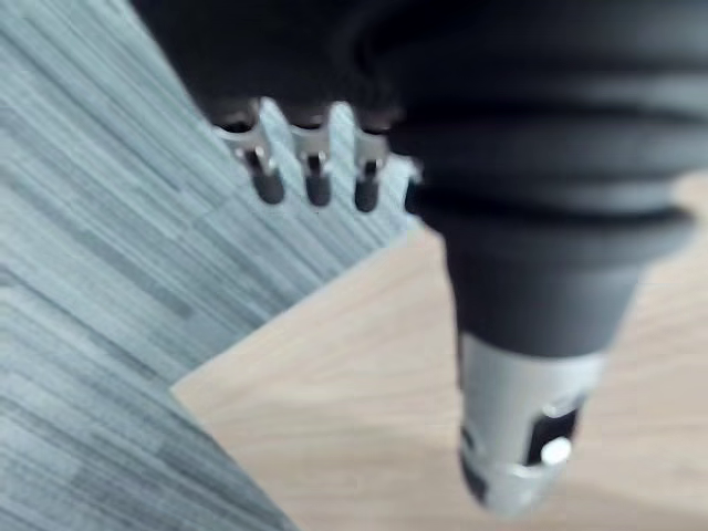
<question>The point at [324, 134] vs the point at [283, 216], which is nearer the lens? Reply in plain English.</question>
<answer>The nearer one is the point at [324, 134].</answer>
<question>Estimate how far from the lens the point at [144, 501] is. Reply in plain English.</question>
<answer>It's about 497 mm away.</answer>
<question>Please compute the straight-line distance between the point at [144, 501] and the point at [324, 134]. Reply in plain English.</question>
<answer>Estimated: 611 mm.</answer>
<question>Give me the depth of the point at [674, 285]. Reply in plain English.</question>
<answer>156 mm or so.</answer>
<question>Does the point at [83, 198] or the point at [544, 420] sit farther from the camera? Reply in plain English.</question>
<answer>Looks like the point at [83, 198].</answer>
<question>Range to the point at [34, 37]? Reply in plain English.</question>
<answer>That's 678 mm.</answer>
